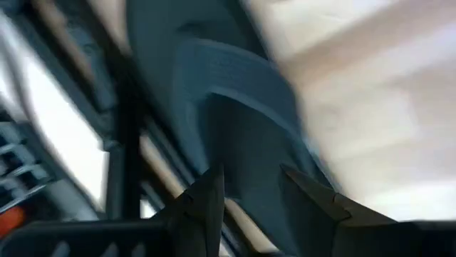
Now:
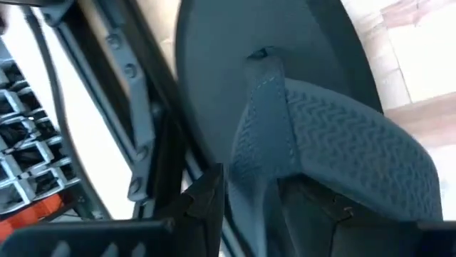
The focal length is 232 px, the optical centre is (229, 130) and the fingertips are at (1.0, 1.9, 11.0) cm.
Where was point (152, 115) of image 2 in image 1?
[113, 86]
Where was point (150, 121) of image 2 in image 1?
[112, 90]
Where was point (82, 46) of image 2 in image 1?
[42, 35]
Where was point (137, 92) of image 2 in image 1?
[98, 69]
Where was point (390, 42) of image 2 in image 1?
[273, 12]
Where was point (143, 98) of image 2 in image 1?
[104, 72]
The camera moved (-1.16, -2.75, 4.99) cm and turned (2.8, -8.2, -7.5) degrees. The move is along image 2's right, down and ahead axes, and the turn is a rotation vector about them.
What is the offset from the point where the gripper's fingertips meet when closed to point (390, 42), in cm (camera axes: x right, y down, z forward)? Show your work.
In image 1: (273, 12)
Lens distortion: small
With the camera's turn undone = (273, 12) rotated by (-2.8, 8.2, 7.5) degrees = (322, 30)
Disparity in x = 322 - 390 = -68 px
Pixels from centre = 322 - 229 = 93 px
Depth = (focal length * move right - pixels from centre * move ahead) / disparity = (232 * (-1.16) - 93 * 4.99) / (-68) = (-269.12 - 464.07) / (-68) = -733.19 / (-68) = 10.8 cm
Right of the camera = (x - centre x) * depth / focal length = (390 - 229) * 10.8 / 232 = 7.5 cm
Down from the camera = (y - centre y) * depth / focal length = (42 - 130) * 10.8 / 232 = -4.1 cm
Offset = (right, down, depth) - fingertips = (7.5, -4.1, 10.8) - (1.0, 1.9, 11.0) = (6.5, -6.0, -0.2) cm
Between the fingers? no
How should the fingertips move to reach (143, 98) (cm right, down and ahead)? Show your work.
In image 1: (104, 72)
Lens distortion: small
With the camera's turn undone = (104, 72) rotated by (-2.8, 8.2, 7.5) degrees = (152, 74)
Disparity in y = 74 - 98 = -24 px
Pixels from centre = 74 - 130 = -56 px
Depth = (focal length * move down - pixels from centre * move ahead) / disparity = (232 * (-2.75) - (-56) * 4.99) / (-24) = (-638 - (-279.44)) / (-24) = -358.56 / (-24) = 14.9 cm
Right of the camera = (x - centre x) * depth / focal length = (143 - 229) * 14.9 / 232 = -5.5 cm
Down from the camera = (y - centre y) * depth / focal length = (98 - 130) * 14.9 / 232 = -2.1 cm
Offset = (right, down, depth) - fingertips = (-5.5, -2.1, 14.9) - (1.0, 1.9, 11.0) = (-6.5, -4.0, 3.9) cm
Between the fingers? no
